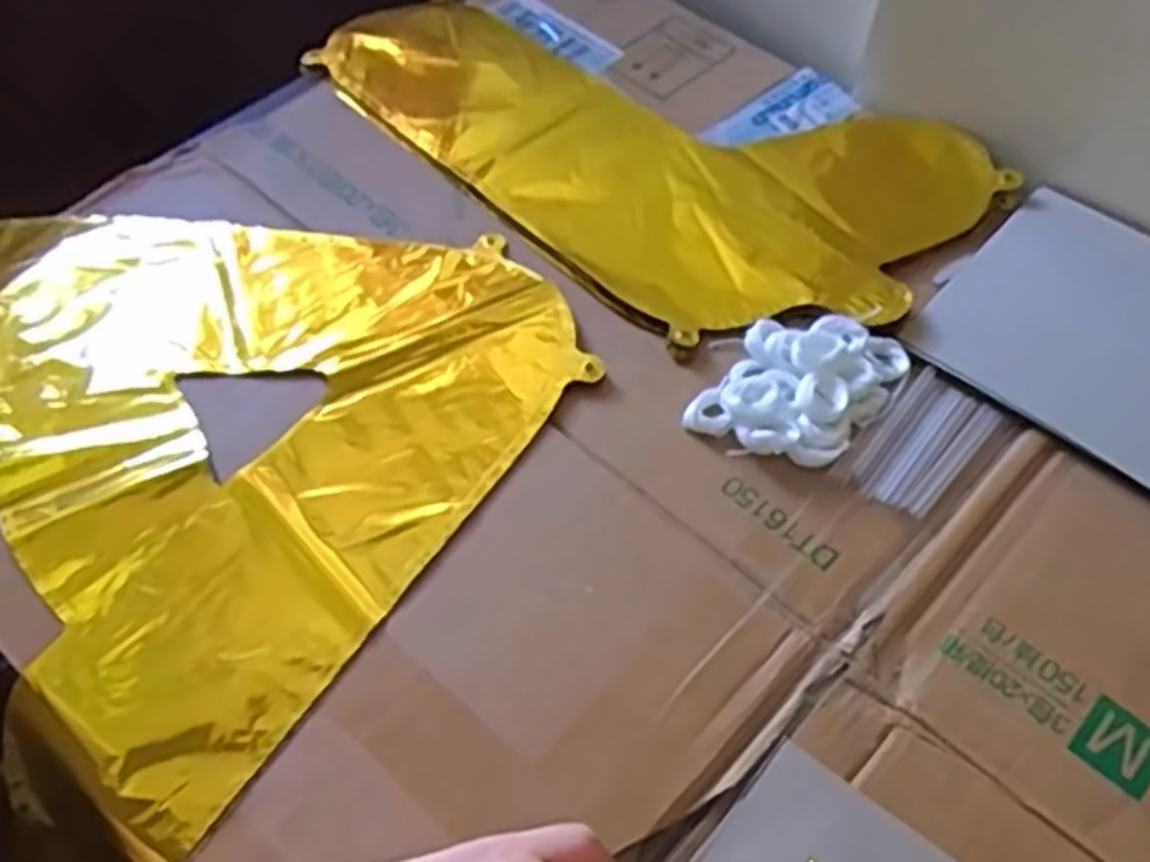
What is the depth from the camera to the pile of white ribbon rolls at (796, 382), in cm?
48.4
